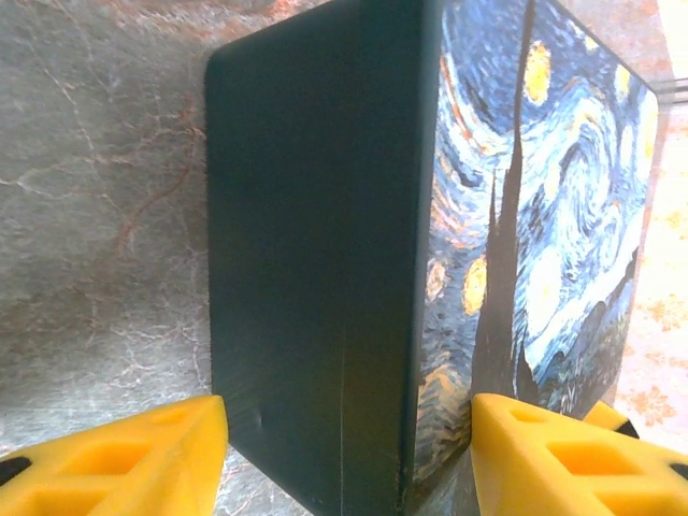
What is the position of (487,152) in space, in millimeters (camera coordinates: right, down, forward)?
(28, -20, 78)

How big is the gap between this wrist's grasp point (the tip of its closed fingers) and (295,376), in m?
0.014

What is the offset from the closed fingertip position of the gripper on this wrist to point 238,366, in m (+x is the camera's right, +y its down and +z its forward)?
(-0.028, -0.006, 0.020)

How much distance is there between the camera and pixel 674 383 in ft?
2.011

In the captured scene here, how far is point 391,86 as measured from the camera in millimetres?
68

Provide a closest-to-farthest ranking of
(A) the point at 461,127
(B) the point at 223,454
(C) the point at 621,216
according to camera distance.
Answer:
(A) the point at 461,127 < (B) the point at 223,454 < (C) the point at 621,216

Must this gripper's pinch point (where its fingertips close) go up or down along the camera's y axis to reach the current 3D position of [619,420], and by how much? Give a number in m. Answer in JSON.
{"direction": "down", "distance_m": 0.047}

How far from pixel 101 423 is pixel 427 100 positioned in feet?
0.359

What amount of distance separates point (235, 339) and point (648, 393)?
0.739 meters

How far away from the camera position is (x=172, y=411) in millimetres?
82

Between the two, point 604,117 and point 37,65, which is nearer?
point 37,65

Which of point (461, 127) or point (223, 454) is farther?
point (223, 454)

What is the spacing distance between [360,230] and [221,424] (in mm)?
54

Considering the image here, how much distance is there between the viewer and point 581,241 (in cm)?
12.6

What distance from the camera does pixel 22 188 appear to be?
90 millimetres

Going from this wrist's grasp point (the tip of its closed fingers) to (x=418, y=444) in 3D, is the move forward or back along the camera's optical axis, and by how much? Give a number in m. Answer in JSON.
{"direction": "back", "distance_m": 0.018}

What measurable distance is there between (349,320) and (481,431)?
3.6 centimetres

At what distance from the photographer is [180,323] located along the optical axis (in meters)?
0.120

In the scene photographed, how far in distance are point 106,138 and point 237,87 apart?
33 millimetres

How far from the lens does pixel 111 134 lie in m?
0.101

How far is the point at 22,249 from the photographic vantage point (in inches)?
3.60

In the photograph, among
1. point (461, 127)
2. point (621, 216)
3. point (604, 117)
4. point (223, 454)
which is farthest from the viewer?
point (621, 216)

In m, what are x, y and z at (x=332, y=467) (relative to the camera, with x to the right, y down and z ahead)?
(-0.001, 0.043, 0.088)

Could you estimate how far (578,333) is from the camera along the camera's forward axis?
0.458 feet

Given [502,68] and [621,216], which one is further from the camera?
[621,216]

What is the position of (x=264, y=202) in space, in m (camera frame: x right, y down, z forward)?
(-0.017, -0.013, 0.097)
